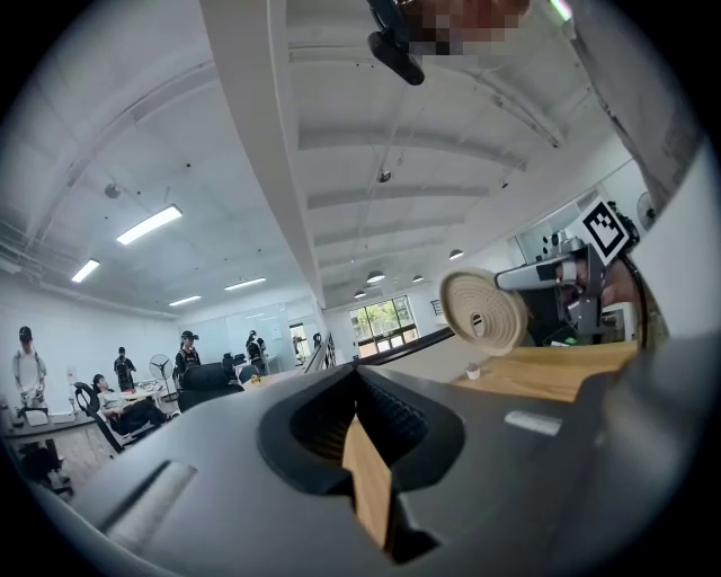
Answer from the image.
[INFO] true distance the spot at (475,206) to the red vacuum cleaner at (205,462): not visible
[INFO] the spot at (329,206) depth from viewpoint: 3.59 metres
